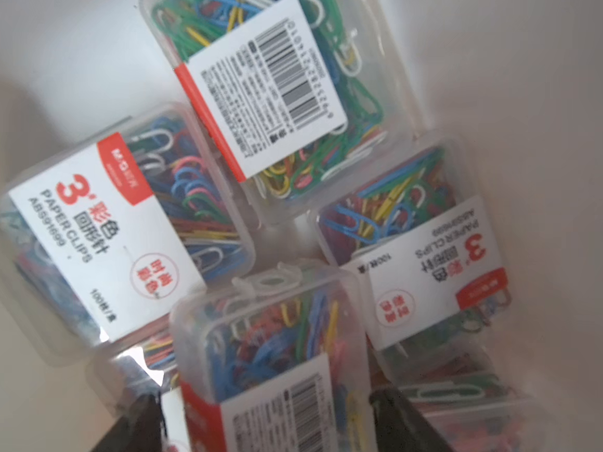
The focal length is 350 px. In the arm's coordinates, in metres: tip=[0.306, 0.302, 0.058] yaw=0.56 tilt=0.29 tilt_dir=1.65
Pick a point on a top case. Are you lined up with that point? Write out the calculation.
Top case: at (276, 347)
Where the gripper would land: (267, 422)
Offset right in the picture ≈ 0.002 m
Offset up in the picture ≈ 0.022 m
Picture right, in the arm's axes = (cos(yaw), sin(yaw)) = (cos(0.56), sin(0.56)) = (0.847, 0.531)
Picture up, in the arm's axes = (-sin(yaw), cos(yaw)) = (-0.531, 0.847)
Move = offset right * picture right + offset up * picture up = 0.002 * (0.847, 0.531) + 0.022 * (-0.531, 0.847) = (-0.010, 0.020) m
Target = tip + move = (0.306, 0.302) + (-0.010, 0.020) = (0.296, 0.322) m
Length of the move = sqrt((-0.010)^2 + 0.020^2) = 0.022 m
Lined up (within 0.02 m)? 0.022 >= 0.02, so no
